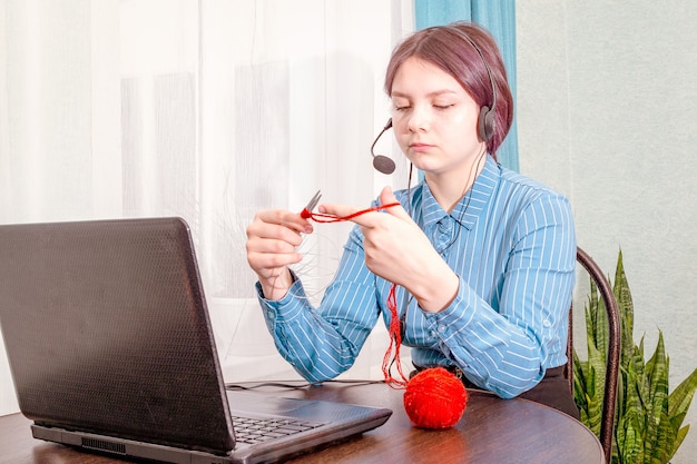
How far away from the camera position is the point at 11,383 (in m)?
1.37

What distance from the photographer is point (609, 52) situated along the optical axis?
9.56 ft

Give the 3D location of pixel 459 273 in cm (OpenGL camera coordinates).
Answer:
(19, -7, -139)

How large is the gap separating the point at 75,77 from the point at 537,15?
1.95m

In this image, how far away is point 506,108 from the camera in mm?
1488

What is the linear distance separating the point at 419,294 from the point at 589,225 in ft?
6.91

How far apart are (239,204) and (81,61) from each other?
0.45m

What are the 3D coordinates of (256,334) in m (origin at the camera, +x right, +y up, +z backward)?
(-0.20, -0.23, -1.80)

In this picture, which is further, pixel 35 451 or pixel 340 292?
pixel 340 292

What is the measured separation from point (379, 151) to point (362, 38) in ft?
0.98

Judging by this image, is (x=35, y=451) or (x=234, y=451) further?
(x=35, y=451)

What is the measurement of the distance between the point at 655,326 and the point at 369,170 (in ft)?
4.46

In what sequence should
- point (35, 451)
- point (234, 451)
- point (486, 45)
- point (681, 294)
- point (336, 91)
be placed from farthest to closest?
point (681, 294)
point (336, 91)
point (486, 45)
point (35, 451)
point (234, 451)

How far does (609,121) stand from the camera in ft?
9.59

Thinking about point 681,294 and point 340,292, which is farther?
point 681,294

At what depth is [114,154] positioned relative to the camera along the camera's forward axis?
1.53m

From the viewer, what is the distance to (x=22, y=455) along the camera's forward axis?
34.8 inches

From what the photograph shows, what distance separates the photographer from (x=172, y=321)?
0.73 m

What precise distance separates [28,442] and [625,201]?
2.40 metres

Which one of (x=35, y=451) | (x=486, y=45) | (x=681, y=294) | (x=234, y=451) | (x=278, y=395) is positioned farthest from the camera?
(x=681, y=294)

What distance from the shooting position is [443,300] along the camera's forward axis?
1054mm

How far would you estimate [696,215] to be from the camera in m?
2.69

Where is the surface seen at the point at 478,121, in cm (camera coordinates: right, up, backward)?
(22, 19, -139)
